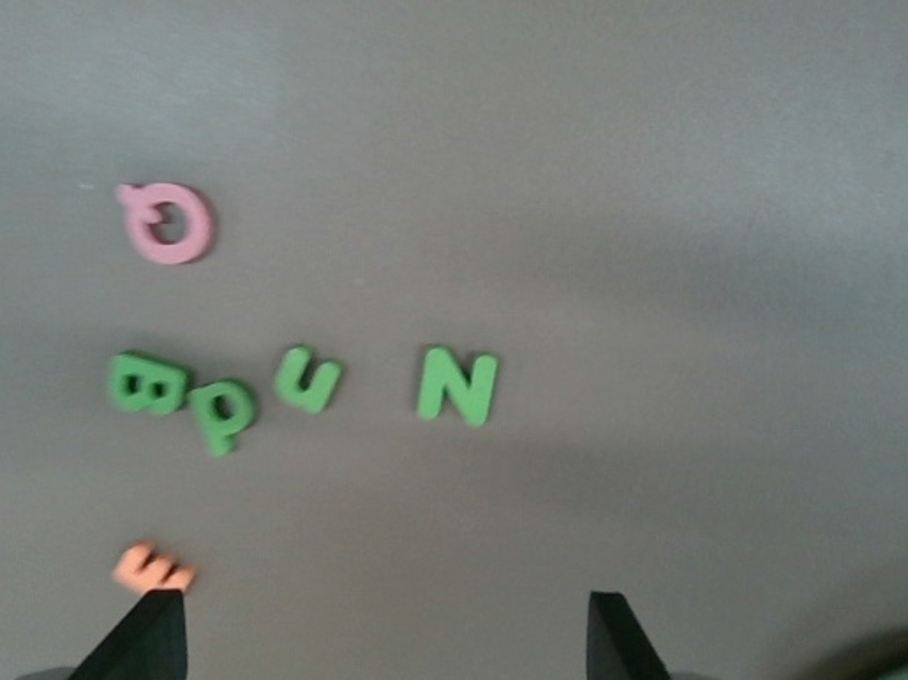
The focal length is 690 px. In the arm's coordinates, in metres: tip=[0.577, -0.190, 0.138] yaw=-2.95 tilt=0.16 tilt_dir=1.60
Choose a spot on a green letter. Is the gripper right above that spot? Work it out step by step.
Green letter: at (445, 381)
Spot straight below the gripper: (413, 430)
Error right in the image ~ 0.015 m
Error up in the image ~ 0.025 m
Image right, in the arm's axes = (cos(yaw), sin(yaw)) = (cos(-2.95), sin(-2.95)) = (-0.982, -0.190)
Image up, in the arm's axes = (-sin(yaw), cos(yaw)) = (0.190, -0.982)
Move = error right * image right + error up * image up = 0.015 * (-0.982, -0.190) + 0.025 * (0.190, -0.982) = (-0.010, -0.027) m
Target = tip + move = (0.577, -0.190) + (-0.010, -0.027) = (0.567, -0.217) m
Distance to move = sqrt((-0.010)**2 + (-0.027)**2) = 0.029 m
Lined up (within 0.02 m)? 0.029 >= 0.02, so no
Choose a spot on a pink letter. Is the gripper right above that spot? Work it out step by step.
Pink letter: at (143, 201)
Spot straight below the gripper: (413, 430)
Error right in the image ~ -0.106 m
Error up in the image ~ 0.102 m
Image right, in the arm's axes = (cos(yaw), sin(yaw)) = (cos(-2.95), sin(-2.95)) = (-0.982, -0.190)
Image up, in the arm's axes = (-sin(yaw), cos(yaw)) = (0.190, -0.982)
Move = error right * image right + error up * image up = -0.106 * (-0.982, -0.190) + 0.102 * (0.190, -0.982) = (0.123, -0.080) m
Target = tip + move = (0.577, -0.190) + (0.123, -0.080) = (0.700, -0.270) m
Distance to move = sqrt(0.123**2 + (-0.080)**2) = 0.147 m
Lined up (within 0.02 m)? 0.147 >= 0.02, so no
